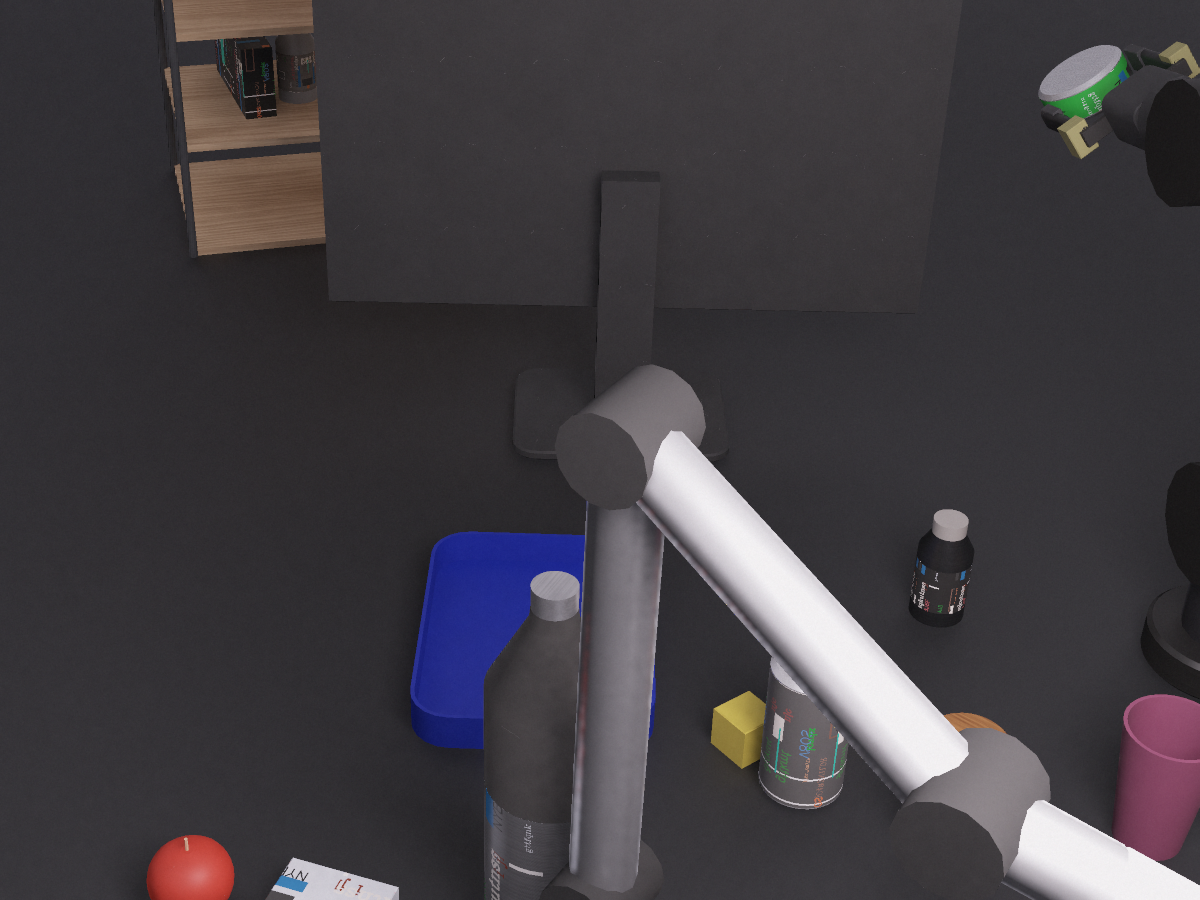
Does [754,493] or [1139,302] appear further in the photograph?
[1139,302]

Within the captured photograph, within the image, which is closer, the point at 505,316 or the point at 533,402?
the point at 533,402

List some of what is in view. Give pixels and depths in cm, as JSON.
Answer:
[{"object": "bottle", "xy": [531, 744], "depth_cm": 109.0}, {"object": "cup", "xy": [1156, 779], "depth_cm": 127.8}]

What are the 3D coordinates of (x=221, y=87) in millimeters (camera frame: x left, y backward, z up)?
(474, -2211, 454)

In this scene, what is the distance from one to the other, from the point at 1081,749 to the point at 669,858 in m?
0.363

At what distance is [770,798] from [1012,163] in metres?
1.339

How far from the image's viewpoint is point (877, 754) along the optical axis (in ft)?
2.715

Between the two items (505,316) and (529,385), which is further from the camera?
(505,316)

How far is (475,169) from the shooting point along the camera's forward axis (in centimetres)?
168.7

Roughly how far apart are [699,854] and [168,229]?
120.7 cm

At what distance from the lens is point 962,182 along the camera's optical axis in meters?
2.386

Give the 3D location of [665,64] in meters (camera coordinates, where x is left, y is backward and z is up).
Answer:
(-0.061, -1.633, 0.357)

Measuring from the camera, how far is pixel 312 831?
132.6 centimetres

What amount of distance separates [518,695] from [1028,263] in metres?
1.297

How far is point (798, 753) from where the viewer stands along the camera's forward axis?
1.328 meters

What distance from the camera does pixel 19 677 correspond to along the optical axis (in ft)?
4.804

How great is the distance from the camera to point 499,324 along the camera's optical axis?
200.6cm

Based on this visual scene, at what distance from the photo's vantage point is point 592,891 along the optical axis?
1.071m
